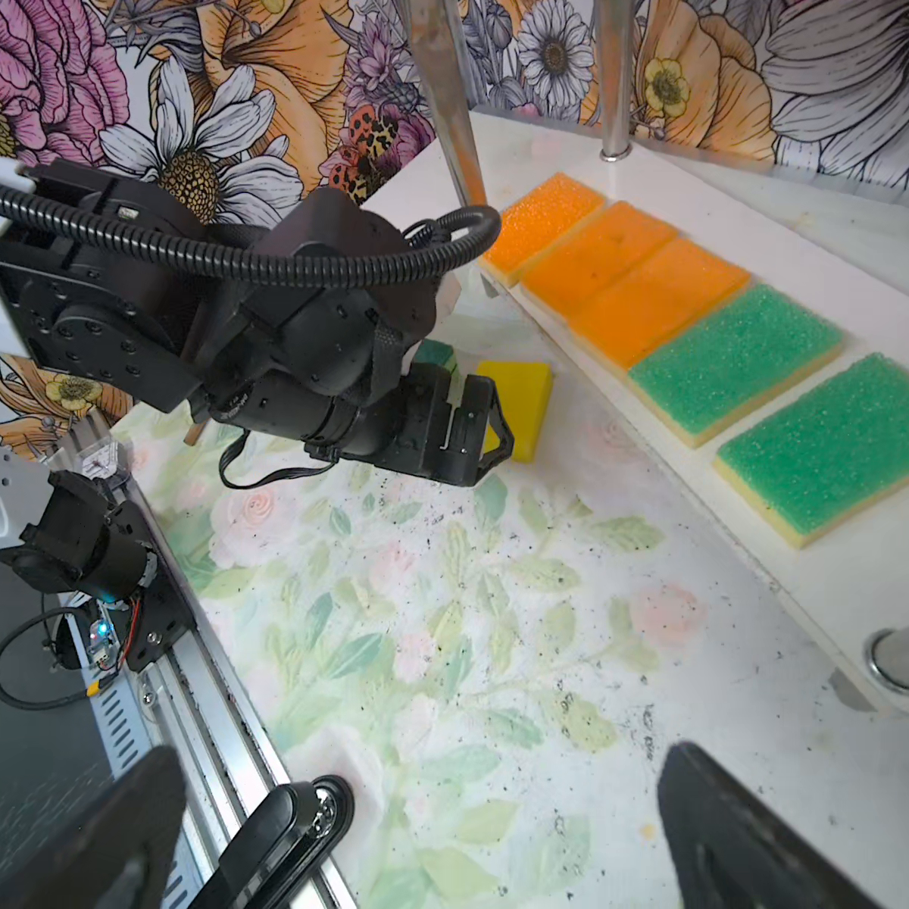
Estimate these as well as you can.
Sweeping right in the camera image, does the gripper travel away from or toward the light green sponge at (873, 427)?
toward
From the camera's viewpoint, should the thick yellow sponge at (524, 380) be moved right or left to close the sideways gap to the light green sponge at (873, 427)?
right
